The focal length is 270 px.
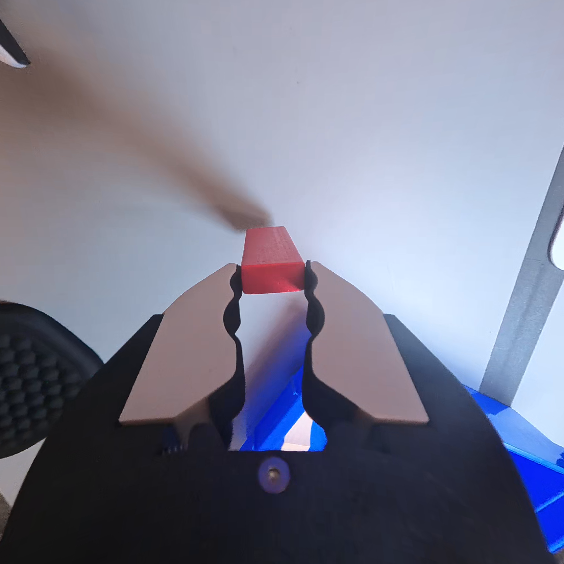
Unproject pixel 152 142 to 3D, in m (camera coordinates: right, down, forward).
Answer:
(-0.091, -0.097, 0.187)

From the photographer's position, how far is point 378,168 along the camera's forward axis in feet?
0.686

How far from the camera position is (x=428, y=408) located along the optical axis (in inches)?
2.58

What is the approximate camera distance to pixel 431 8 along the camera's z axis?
0.568ft

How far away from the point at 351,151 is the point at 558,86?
14.9 cm

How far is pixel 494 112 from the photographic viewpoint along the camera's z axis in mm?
201

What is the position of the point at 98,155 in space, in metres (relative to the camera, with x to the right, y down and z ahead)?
(-0.129, -0.089, 0.187)

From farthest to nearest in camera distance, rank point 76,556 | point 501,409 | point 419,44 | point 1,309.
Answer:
point 501,409 > point 1,309 > point 419,44 > point 76,556

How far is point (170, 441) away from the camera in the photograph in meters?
0.061

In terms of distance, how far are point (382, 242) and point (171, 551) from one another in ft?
0.757

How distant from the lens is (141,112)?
0.179 m

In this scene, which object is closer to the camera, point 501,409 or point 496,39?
point 496,39

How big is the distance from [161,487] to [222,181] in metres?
0.192

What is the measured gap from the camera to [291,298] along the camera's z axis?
248 millimetres

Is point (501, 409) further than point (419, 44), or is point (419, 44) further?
point (501, 409)

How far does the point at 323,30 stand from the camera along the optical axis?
0.172 meters

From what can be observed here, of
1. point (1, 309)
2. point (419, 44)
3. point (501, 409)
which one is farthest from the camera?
point (501, 409)

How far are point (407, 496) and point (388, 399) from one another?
22 millimetres

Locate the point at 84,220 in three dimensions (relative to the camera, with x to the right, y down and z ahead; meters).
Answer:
(-0.151, -0.047, 0.203)

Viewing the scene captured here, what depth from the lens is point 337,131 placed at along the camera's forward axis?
0.643ft

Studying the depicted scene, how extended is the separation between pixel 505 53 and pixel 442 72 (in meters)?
0.042

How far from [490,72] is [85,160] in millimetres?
285

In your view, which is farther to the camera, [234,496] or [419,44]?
[419,44]
